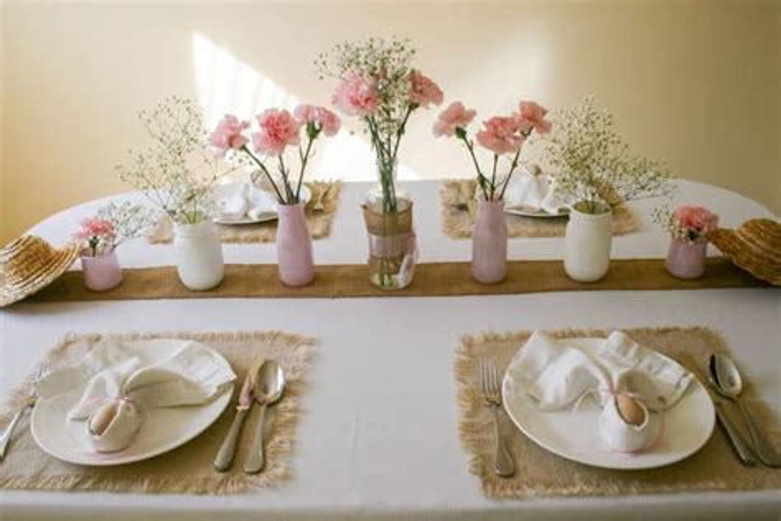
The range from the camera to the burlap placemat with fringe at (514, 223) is 2.08 meters.
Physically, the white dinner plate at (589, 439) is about 0.27 meters in length.
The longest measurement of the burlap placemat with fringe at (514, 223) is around 0.38 meters.
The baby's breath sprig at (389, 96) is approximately 0.14 meters in width.
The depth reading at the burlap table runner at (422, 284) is 1.86 meters.
